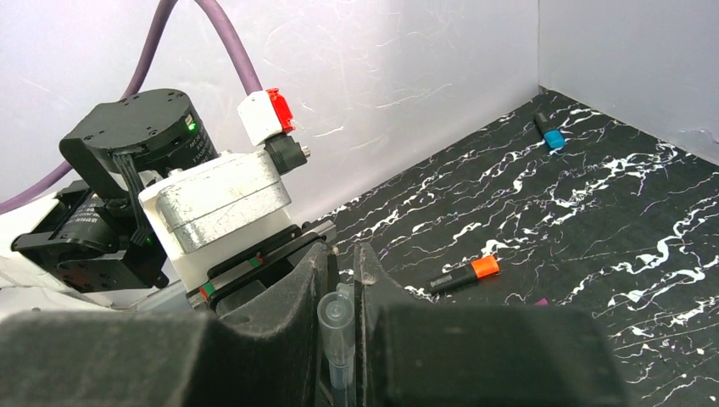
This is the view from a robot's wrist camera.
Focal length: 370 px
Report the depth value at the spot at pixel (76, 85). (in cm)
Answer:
About 49.5cm
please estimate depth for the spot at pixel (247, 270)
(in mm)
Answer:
About 171mm
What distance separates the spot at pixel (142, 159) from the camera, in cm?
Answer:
About 18.0cm
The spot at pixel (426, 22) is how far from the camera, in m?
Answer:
About 0.631m
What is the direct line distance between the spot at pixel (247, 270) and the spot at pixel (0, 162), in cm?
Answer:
About 57.3cm
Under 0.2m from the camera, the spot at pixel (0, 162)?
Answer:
No
